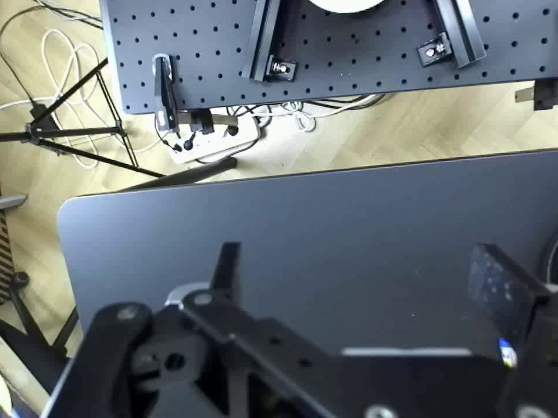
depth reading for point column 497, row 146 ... 1.3 m
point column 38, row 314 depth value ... 1.9 m
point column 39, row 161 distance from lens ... 1.7 m
